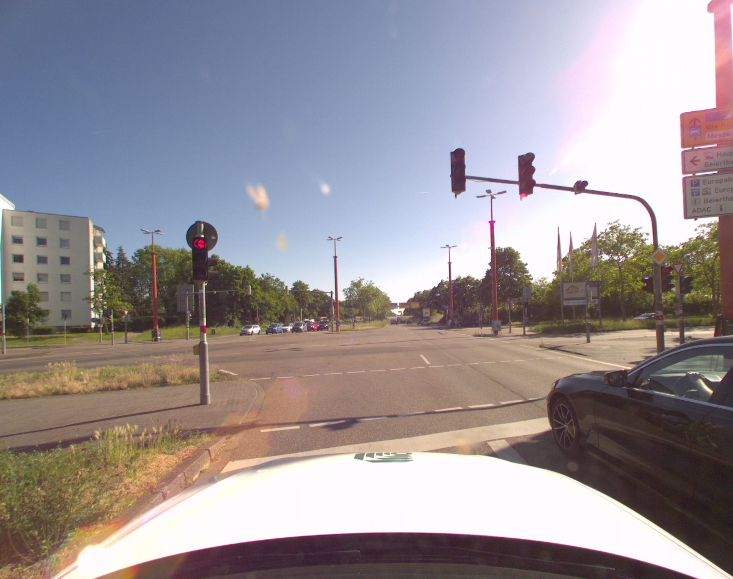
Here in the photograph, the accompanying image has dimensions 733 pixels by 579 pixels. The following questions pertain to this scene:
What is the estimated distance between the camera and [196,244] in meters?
6.77

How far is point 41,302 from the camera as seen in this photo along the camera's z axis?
183 feet

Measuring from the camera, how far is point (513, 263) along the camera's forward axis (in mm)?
63715

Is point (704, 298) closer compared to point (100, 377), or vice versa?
point (100, 377)

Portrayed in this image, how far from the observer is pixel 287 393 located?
300 inches

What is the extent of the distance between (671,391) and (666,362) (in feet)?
0.76

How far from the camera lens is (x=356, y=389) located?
7850 millimetres

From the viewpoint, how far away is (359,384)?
8.45 metres

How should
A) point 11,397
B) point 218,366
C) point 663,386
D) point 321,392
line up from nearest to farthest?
point 663,386 < point 321,392 < point 11,397 < point 218,366

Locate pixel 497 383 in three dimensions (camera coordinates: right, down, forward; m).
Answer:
(3.11, 2.21, 8.12)

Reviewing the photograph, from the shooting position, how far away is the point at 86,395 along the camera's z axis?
829 centimetres

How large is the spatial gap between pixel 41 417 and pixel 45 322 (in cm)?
6575

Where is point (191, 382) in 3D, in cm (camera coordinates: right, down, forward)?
(-466, 248, 946)

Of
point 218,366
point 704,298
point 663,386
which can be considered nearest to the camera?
point 663,386

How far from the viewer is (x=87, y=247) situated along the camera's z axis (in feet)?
195

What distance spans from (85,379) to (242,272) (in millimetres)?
59193

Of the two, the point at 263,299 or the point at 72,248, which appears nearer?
the point at 72,248

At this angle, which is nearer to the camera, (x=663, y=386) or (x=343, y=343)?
(x=663, y=386)

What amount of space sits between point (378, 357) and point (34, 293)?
53742 mm

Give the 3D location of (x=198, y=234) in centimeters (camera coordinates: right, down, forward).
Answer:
(-324, -102, 712)

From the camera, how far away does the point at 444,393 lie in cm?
720

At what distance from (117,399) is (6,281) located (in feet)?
219

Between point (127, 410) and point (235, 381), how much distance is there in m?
3.06
